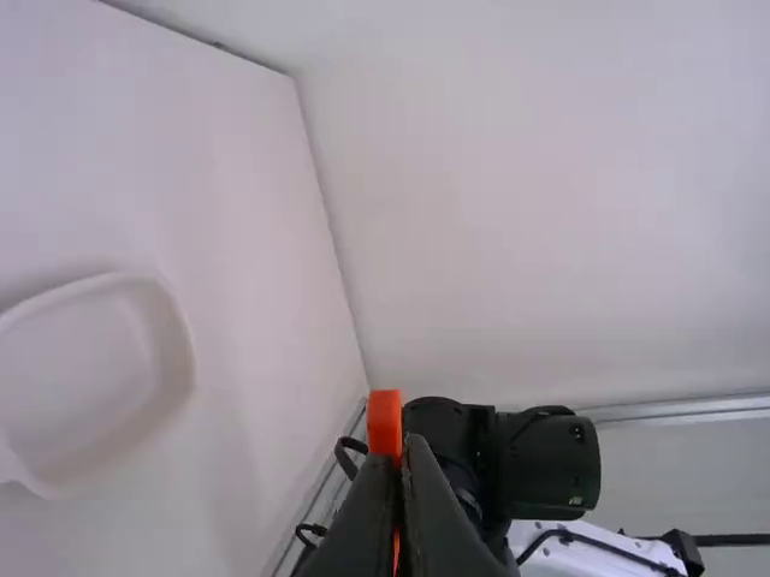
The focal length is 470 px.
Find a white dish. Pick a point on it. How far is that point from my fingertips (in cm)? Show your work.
Where the fingertips would meet: pixel (397, 463), depth ≈ 9.5 cm
White dish: pixel (98, 361), depth ≈ 40.0 cm
Forward = object depth - fingertip depth = 40.0 - 9.5 = 30.5 cm
Right of the fingertips ≈ -25.6 cm
Down from the fingertips ≈ 2.4 cm
Total distance = sqrt(forward^2 + right^2 + down^2) = sqrt(30.5^2 + (-25.6)^2 + 2.4^2) = 39.9 cm
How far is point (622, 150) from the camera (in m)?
0.814
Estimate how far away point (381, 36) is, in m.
0.846
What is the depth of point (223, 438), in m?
0.547
